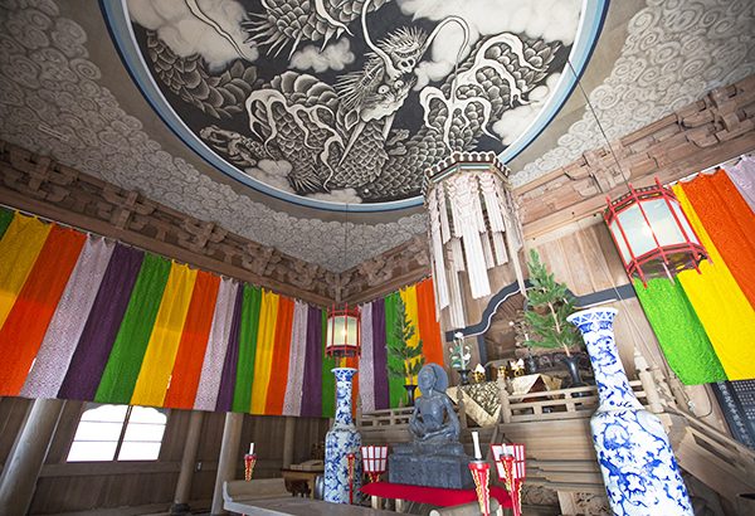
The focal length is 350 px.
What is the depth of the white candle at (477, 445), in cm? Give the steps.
Edges: (475, 430), (478, 461)
Actual span ≈ 15.7 cm
Span in pixels = √((478 - 475)² + (461 - 430)²) = 31 px
Distance from the camera = focal length × actual span / span in pixels = 350 × 15.7 / 31 = 177.3 cm
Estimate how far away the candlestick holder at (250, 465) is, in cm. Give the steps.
Edges: (250, 453), (250, 481)
Actual span ≈ 26.5 cm
Span in pixels = 481 - 453 = 28 px
Distance from the camera = focal length × actual span / span in pixels = 350 × 26.5 / 28 = 331.2 cm
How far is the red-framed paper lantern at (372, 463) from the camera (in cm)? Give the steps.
Edges: (373, 444), (373, 482)
Actual span ≈ 33.8 cm
Span in pixels = 482 - 444 = 38 px
Distance from the camera = focal length × actual span / span in pixels = 350 × 33.8 / 38 = 311.3 cm
